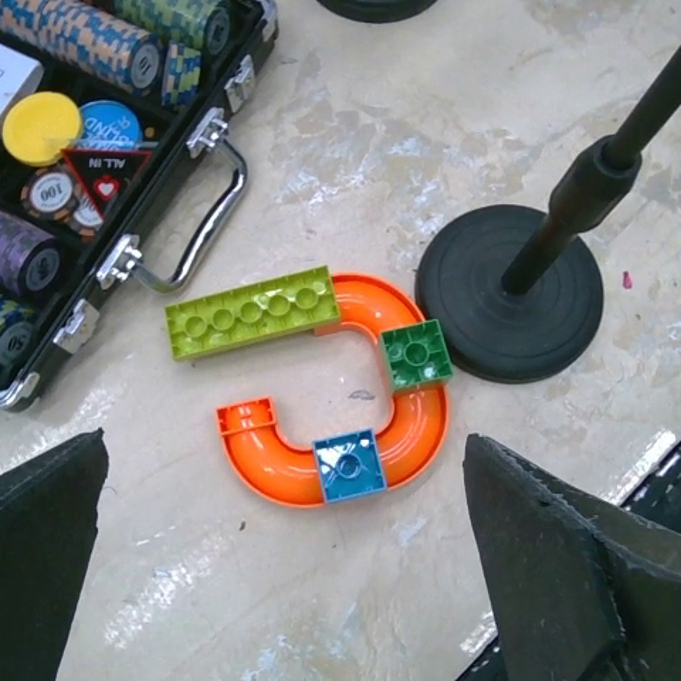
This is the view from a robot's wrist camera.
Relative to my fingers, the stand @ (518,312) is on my right.
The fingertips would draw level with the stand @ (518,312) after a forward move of 7 in.
